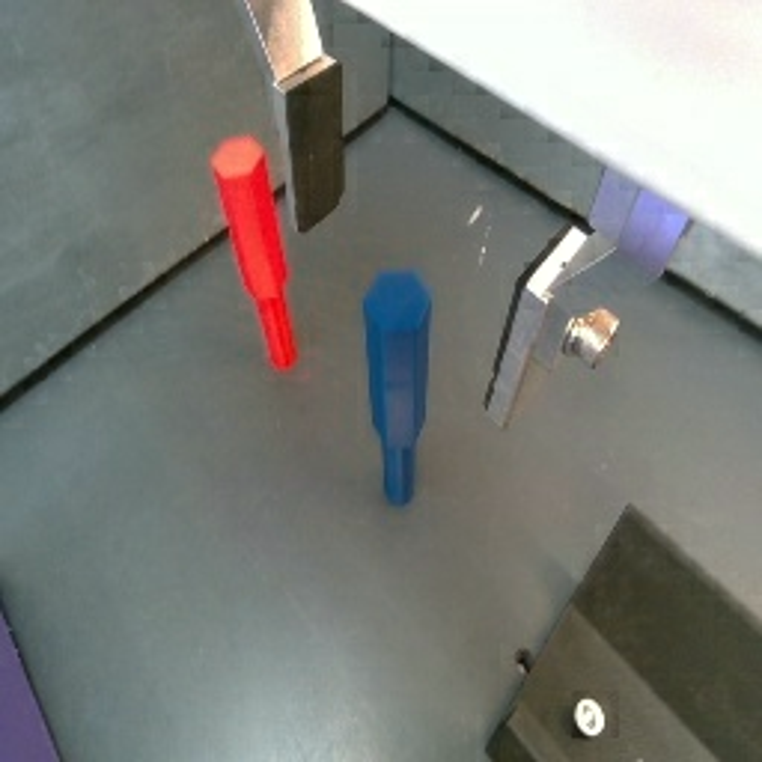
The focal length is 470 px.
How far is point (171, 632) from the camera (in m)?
0.207
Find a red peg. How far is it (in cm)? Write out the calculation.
Pixel: (239, 165)
Endpoints: (238, 258), (281, 247)
Apparent span = sqrt((281 - 238)^2 + (258 - 247)^2) = 44 px
Real span: about 2.0 cm
Depth = focal length * real span / apparent span = 470 * 2.0 / 44 = 21.4 cm
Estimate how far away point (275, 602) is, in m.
0.211
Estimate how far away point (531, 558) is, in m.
0.215
